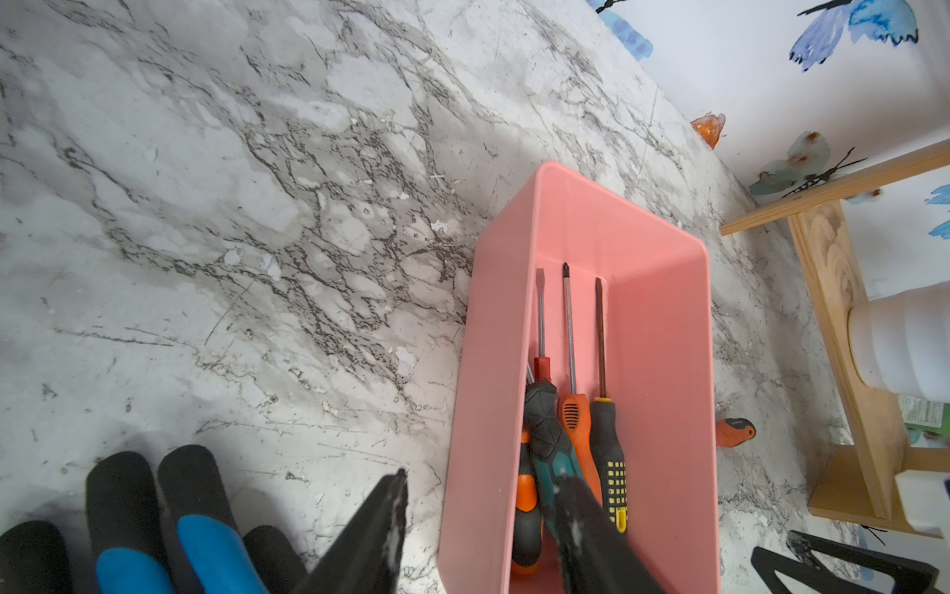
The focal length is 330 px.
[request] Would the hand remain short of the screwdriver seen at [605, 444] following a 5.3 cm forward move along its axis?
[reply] yes
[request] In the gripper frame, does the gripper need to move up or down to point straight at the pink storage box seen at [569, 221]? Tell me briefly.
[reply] It's up in the gripper's frame.
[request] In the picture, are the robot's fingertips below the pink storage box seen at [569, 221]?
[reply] Yes.
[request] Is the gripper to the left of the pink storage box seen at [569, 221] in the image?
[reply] yes
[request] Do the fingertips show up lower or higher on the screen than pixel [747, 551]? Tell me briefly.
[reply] In the 2D image, the fingertips appear higher than pixel [747, 551].
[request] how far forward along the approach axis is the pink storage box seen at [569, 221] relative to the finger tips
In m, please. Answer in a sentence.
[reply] The pink storage box seen at [569, 221] lies ahead of the gripper tips, along the gripper axis, by 0.160 m.
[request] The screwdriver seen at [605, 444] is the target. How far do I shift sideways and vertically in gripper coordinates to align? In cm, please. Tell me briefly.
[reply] Move 9.1 cm to the right and 10.6 cm down.
